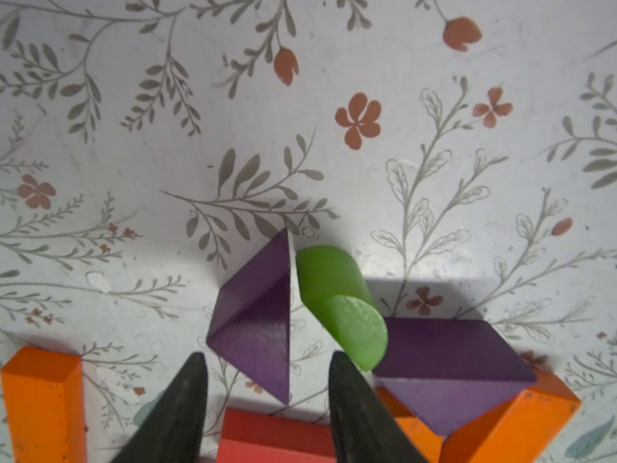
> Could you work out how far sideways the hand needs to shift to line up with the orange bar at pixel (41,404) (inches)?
4.2 inches left
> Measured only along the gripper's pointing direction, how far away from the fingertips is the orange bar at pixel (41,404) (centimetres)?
1.6 centimetres
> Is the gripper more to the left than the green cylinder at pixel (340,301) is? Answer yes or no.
Yes
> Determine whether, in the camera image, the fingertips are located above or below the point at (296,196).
Below
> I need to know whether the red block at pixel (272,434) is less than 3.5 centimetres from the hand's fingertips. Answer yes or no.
No
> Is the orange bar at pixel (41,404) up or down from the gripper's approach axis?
Down
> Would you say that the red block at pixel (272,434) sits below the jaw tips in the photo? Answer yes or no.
Yes
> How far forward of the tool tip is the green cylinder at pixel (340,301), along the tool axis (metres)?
0.009 metres
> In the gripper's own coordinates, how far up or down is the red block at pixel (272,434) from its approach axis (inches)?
2.8 inches down
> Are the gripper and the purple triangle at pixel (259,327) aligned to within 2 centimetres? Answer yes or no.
Yes
